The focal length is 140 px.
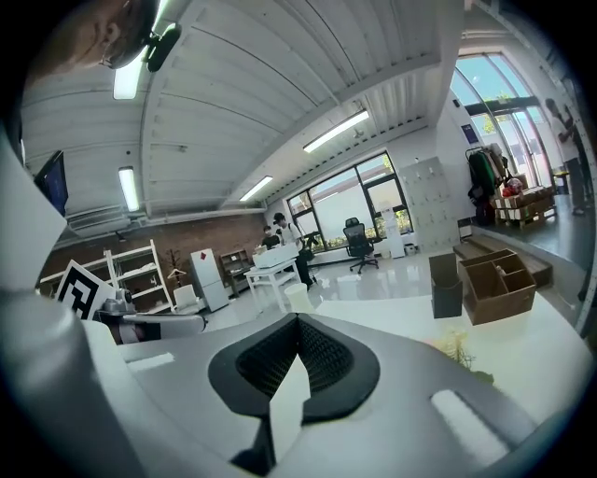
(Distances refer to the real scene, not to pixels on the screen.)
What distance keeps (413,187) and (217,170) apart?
3.91 meters

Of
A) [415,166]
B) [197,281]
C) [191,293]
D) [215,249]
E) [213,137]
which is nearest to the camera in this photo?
[213,137]

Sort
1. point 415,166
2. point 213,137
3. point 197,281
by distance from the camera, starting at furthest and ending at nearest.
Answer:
point 197,281
point 415,166
point 213,137

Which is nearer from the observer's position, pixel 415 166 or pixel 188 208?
pixel 415 166

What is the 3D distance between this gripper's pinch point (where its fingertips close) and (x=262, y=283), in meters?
2.25

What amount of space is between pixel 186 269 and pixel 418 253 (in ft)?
18.08

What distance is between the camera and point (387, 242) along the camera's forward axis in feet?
9.90

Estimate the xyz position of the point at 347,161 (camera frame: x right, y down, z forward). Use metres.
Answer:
(1.305, -2.149, 3.296)

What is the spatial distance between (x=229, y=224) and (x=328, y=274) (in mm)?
3353

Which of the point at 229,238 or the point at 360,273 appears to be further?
the point at 229,238

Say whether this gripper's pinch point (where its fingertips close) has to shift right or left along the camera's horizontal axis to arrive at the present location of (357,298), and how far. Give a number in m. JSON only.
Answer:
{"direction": "right", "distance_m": 0.887}

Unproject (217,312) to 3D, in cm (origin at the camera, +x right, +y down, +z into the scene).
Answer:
(-186.9, 160.5, 285.1)

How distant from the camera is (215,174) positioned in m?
2.51

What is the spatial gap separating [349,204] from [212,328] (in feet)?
14.27

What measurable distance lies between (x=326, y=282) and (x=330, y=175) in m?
2.95

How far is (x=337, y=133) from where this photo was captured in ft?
5.97

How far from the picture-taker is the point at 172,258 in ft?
8.54

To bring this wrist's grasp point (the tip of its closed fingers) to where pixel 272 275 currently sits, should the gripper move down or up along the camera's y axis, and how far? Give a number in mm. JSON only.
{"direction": "down", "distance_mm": 397}

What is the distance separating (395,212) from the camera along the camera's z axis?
310.6 cm

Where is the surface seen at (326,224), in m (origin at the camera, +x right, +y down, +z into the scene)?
(0.886, -0.599, 4.360)

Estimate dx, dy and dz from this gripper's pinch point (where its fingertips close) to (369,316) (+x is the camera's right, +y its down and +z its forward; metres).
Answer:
(0.249, 0.194, 0.307)

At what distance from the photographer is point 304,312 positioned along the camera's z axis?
1.114ft

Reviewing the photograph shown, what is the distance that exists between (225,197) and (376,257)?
4.12m

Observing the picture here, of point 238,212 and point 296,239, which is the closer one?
point 296,239

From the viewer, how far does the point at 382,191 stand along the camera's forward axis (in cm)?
318.0

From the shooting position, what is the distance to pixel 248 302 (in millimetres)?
3102

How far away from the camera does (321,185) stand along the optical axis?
412.8 centimetres
